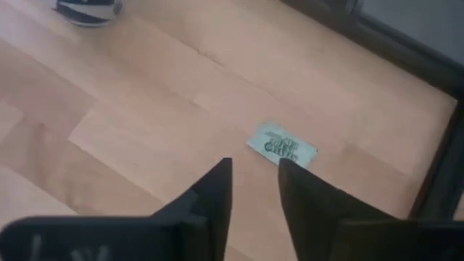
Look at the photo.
Left or right of the gripper: the packet near (281,148)?
Answer: Easy: right.
How far does the arm still need to advance before the fingertips are even with the packet near (281,148)? Give it in millimetres.
Answer: Close to 111 mm.
